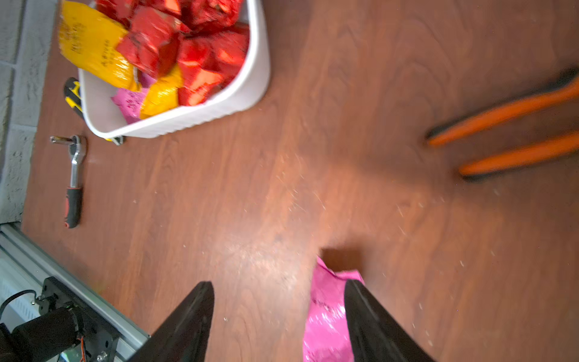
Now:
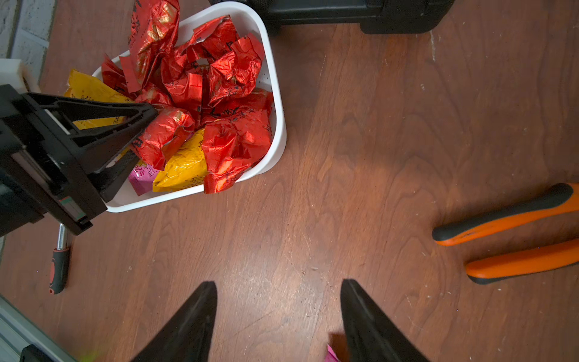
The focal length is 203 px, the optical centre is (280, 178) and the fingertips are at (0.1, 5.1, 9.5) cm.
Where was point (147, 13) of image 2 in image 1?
out of view
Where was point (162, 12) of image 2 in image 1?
out of view
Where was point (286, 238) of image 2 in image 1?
[279, 159]
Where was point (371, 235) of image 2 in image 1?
[363, 148]
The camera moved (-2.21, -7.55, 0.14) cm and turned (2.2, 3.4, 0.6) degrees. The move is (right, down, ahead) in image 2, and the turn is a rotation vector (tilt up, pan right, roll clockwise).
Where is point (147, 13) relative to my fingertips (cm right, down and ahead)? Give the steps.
Same point in image 1: out of view, so can't triangulate
Depth ≈ 18.5 cm
Right of the camera ≈ -12.1 cm
Down from the camera ≈ -14.0 cm
Offset = (right, down, depth) − fingertips = (-12.1, -14.0, 18.5) − (0.1, 5.1, 9.5) = (-12.2, -19.1, 9.0) cm
If I closed now, would that point be between the fingertips? no
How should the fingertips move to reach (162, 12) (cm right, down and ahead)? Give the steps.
Same point in image 1: out of view, so can't triangulate
Depth ≈ 18.5 cm
Right of the camera ≈ -10.8 cm
Down from the camera ≈ -14.1 cm
Offset = (right, down, depth) − fingertips = (-10.8, -14.1, 18.5) − (0.1, 5.1, 9.5) = (-10.9, -19.2, 9.0) cm
If I closed now, would that point be between the fingertips? no
